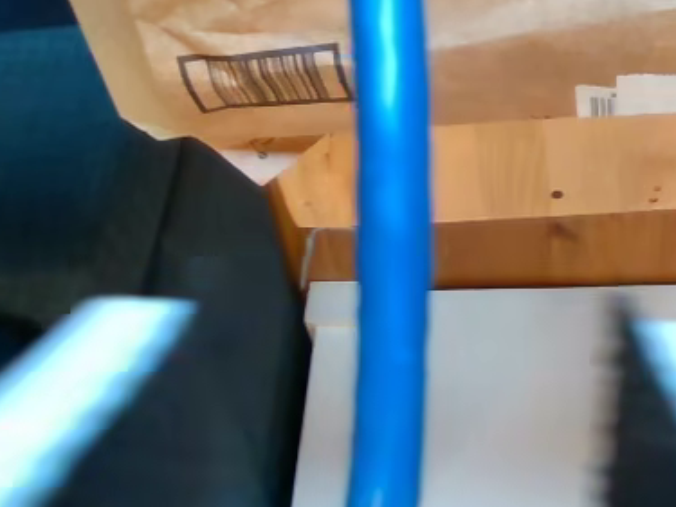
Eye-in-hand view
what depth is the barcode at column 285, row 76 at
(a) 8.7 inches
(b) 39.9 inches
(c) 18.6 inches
c
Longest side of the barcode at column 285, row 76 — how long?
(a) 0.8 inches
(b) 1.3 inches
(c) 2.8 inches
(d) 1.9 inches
c
